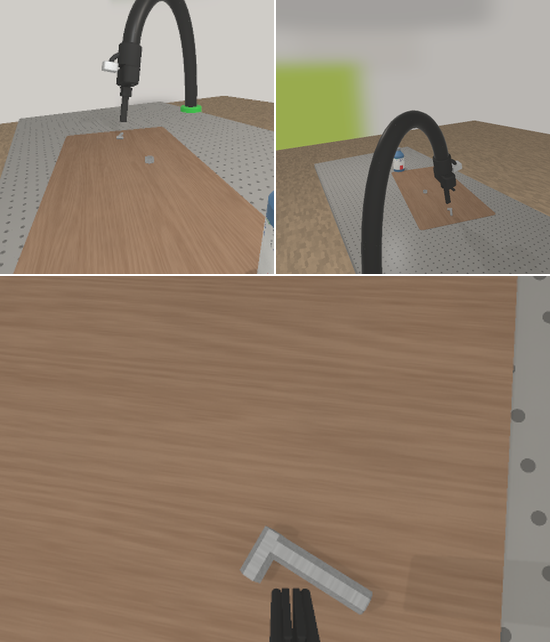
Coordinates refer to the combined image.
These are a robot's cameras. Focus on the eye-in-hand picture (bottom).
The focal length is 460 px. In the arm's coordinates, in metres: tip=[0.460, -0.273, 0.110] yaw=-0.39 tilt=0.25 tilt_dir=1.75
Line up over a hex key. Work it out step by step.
Hex key: pixel (305, 569)
Where the gripper would land: (303, 597)
Gap right in the picture ≈ 0.002 m
Gap up in the picture ≈ 0.012 m
Picture right, in the arm's axes = (cos(yaw), sin(yaw)) = (cos(-0.39), sin(-0.39)) = (0.925, -0.380)
Picture up, in the arm's axes = (-sin(yaw), cos(yaw)) = (0.380, 0.925)
Move = gap right × picture right + gap up × picture up = 0.002 × (0.925, -0.380) + 0.012 × (0.380, 0.925) = (0.006, 0.010) m
Goal = tip + move = (0.460, -0.273) + (0.006, 0.010) = (0.466, -0.263) m
Distance to move = √(0.006² + 0.010²) = 0.012 m
Lined up to begin with (within 0.02 m)? 0.012 < 0.02, so yes
